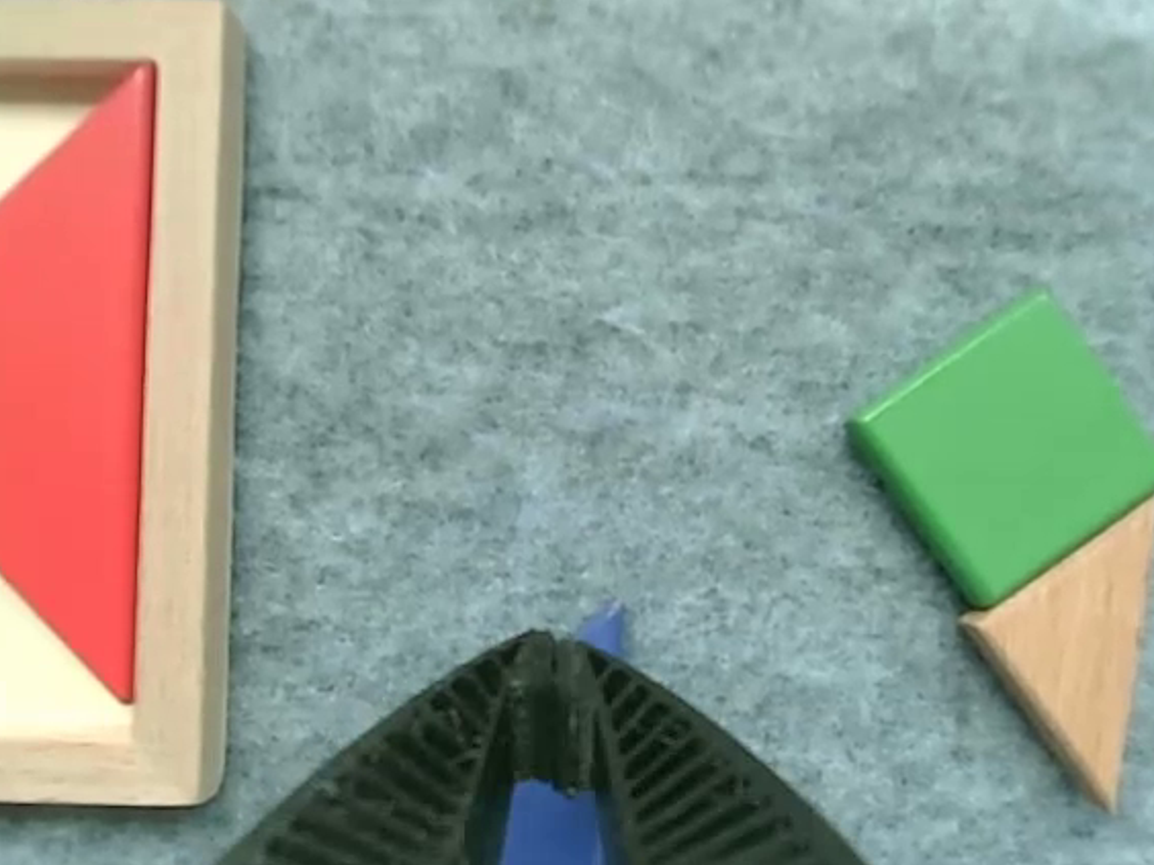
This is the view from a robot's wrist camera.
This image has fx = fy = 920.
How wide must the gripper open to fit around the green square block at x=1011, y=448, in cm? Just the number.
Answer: 3.6
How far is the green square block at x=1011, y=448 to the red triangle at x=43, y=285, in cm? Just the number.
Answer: 14.4
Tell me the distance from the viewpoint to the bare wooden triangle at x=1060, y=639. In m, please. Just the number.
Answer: 0.136
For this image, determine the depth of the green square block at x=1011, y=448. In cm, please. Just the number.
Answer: 13.6
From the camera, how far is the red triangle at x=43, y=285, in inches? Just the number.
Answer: 5.3
